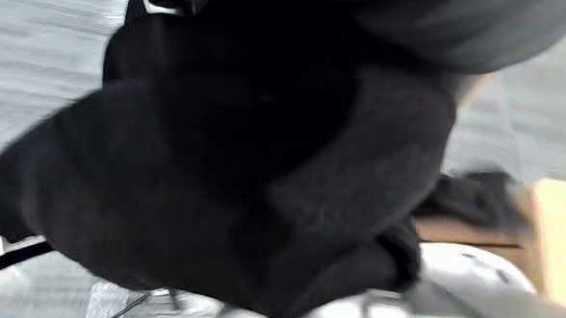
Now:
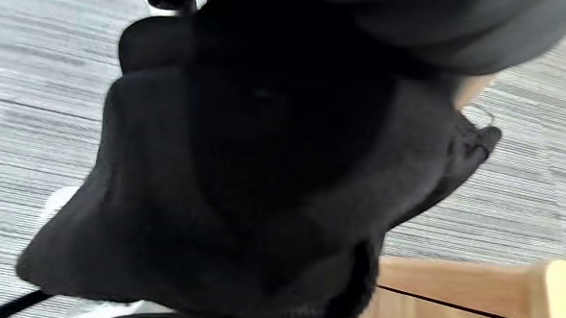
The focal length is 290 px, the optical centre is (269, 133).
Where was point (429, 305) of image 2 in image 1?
hidden
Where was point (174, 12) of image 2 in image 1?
on the gripper
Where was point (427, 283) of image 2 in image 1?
hidden
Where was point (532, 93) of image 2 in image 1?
hidden
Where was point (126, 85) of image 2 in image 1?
on the gripper
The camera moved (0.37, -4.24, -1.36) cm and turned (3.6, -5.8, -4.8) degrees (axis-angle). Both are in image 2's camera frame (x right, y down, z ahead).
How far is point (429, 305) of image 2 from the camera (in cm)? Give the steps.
Match in image 1: hidden, so can't triangulate
Depth ≈ 32.1 cm
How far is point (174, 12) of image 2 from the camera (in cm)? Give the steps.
Match in image 1: it moves with the camera, so can't triangulate
Depth ≈ 9.3 cm
